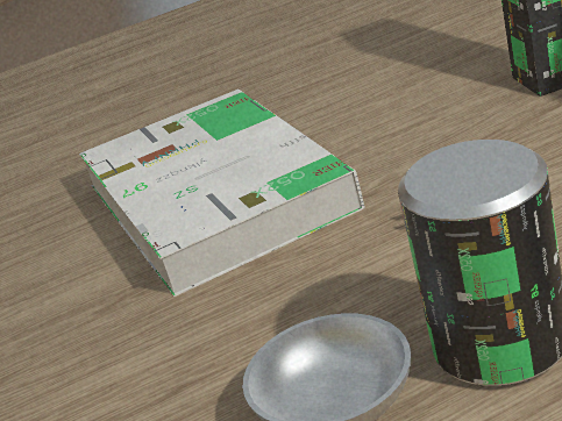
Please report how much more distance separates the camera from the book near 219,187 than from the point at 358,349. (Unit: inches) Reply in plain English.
Just about 6 in.

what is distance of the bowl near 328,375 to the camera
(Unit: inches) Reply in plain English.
The bowl near 328,375 sits about 22 in away.

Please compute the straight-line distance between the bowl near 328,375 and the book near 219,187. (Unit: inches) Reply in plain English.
Around 8 in.

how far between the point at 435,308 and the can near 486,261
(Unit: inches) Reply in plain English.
Best guess: 2 in.

